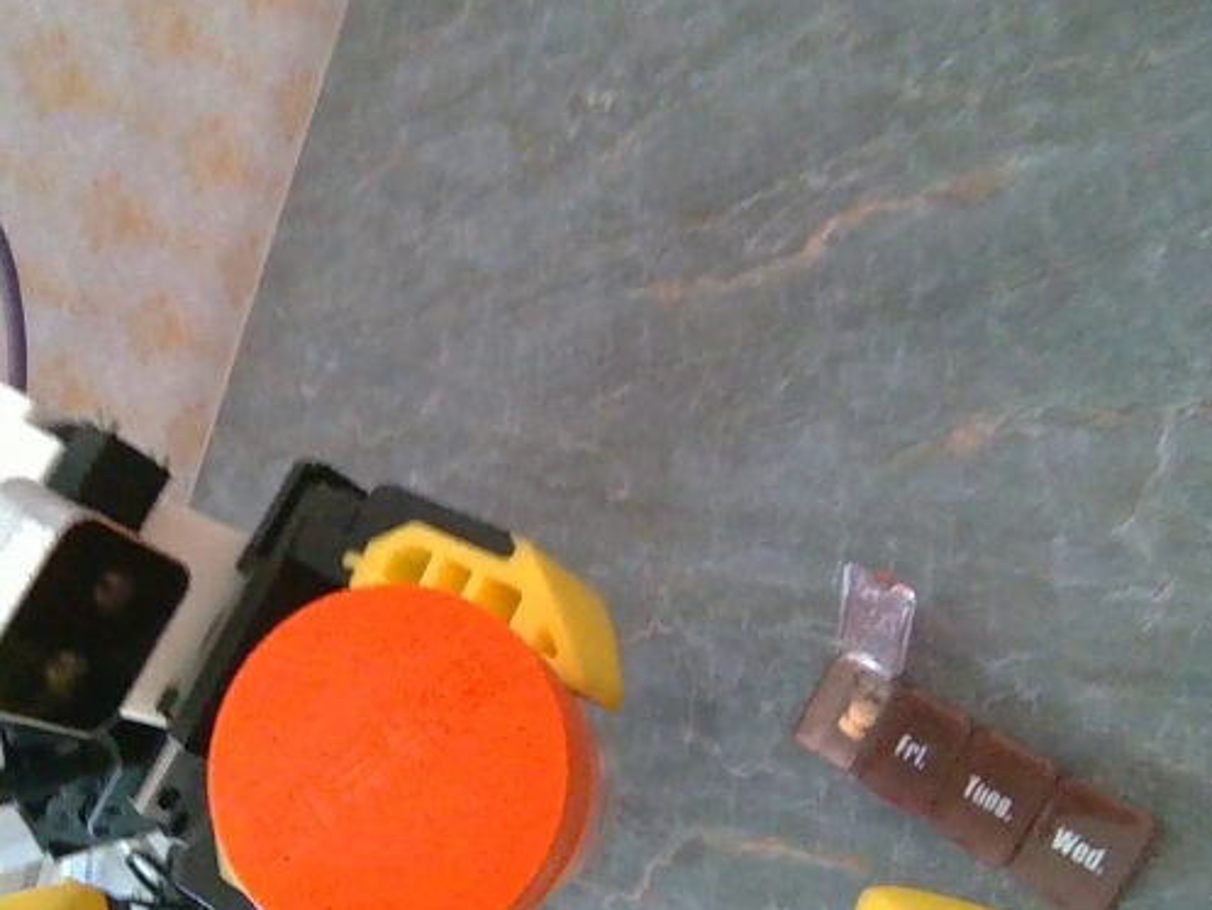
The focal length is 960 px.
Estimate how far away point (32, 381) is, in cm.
72.6
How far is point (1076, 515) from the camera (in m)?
0.33
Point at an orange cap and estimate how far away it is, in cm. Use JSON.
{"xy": [406, 774], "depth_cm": 12.6}
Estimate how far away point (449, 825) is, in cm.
12.4
